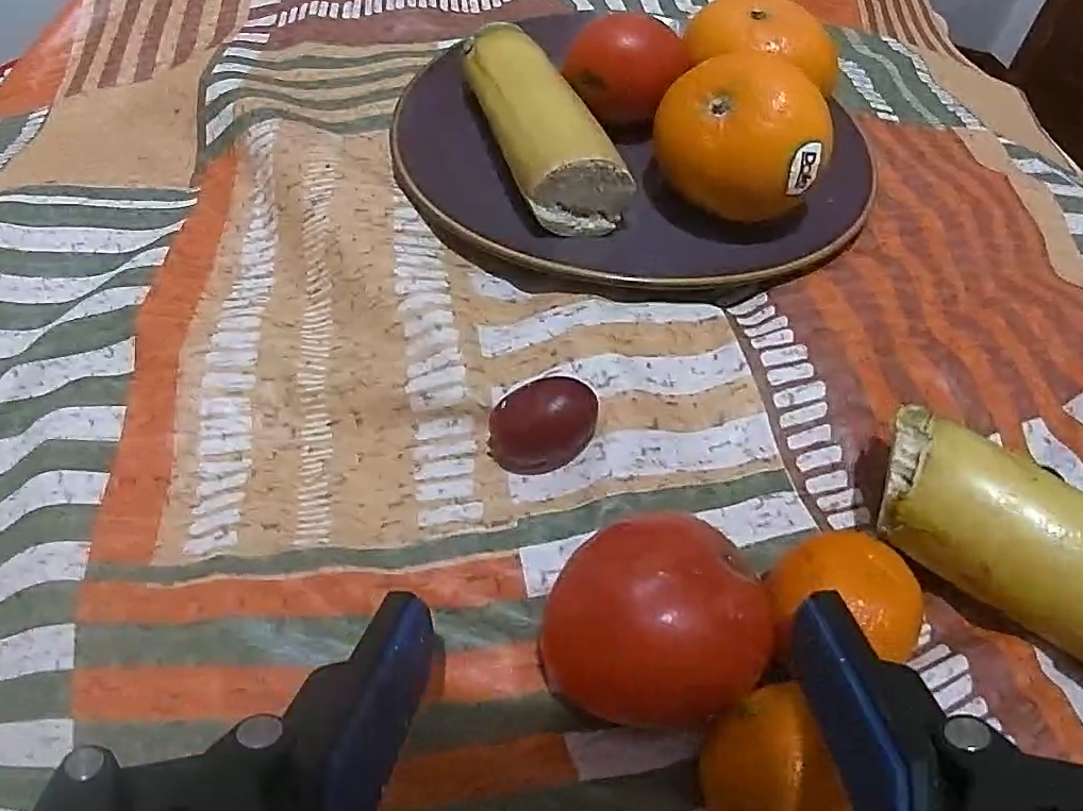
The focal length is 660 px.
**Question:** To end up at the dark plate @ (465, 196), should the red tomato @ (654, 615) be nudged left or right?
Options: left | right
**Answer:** left

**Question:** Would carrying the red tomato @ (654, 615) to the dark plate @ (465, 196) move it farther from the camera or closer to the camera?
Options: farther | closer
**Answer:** farther

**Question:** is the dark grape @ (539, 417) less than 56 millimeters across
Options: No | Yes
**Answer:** Yes

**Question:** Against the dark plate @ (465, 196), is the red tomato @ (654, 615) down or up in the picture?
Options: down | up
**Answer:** down

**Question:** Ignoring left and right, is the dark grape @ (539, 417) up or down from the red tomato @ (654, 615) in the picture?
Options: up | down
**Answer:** up

